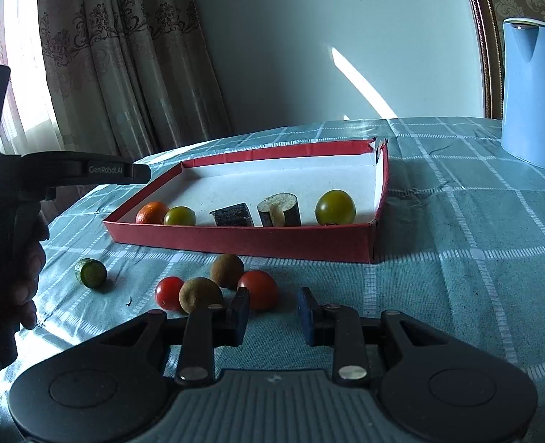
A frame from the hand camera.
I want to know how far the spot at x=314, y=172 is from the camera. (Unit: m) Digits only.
0.347

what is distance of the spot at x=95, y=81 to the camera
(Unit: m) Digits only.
0.772

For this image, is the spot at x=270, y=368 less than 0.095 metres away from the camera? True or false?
false

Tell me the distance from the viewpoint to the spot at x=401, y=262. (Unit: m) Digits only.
0.182

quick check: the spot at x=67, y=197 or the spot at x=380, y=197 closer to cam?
spot at x=380, y=197

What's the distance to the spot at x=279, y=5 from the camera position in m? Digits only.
0.902

